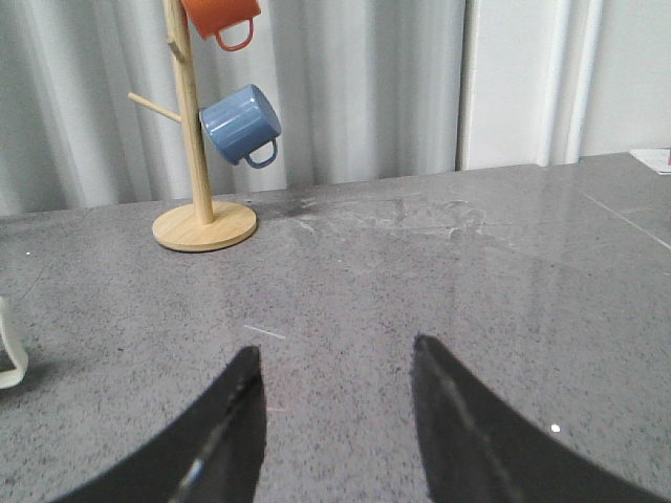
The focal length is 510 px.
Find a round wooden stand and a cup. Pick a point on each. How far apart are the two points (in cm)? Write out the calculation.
Round wooden stand: pixel (178, 231), depth ≈ 63.1 cm
Cup: pixel (208, 20), depth ≈ 50.1 cm
Difference in the image plane ≈ 21.2 cm
Depth difference = 63.1 - 50.1 = 13.0 cm
Distance = √(difference in the image plane² + depth difference²) = √(21.2² + 13.0²) = 24.9 cm
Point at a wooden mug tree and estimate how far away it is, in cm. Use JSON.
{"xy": [203, 225], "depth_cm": 64.1}
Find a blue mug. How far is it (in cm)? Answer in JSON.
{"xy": [241, 123], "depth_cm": 56.7}
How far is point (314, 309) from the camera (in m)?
0.49
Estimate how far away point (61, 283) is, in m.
0.56
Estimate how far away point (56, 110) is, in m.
0.70
